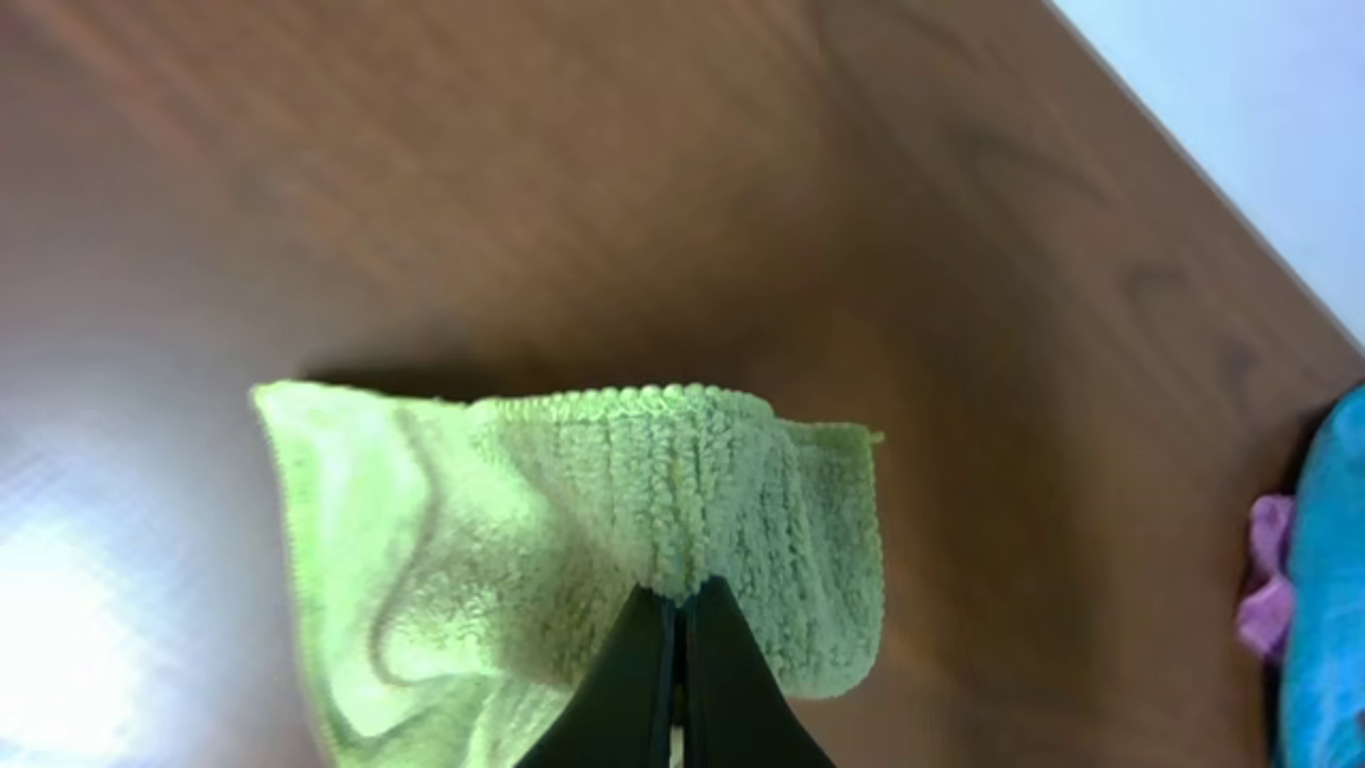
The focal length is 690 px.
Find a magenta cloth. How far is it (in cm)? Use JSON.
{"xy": [1267, 606], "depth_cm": 39.7}
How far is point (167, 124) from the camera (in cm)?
25.3
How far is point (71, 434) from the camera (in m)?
0.241
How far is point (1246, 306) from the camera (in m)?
0.423
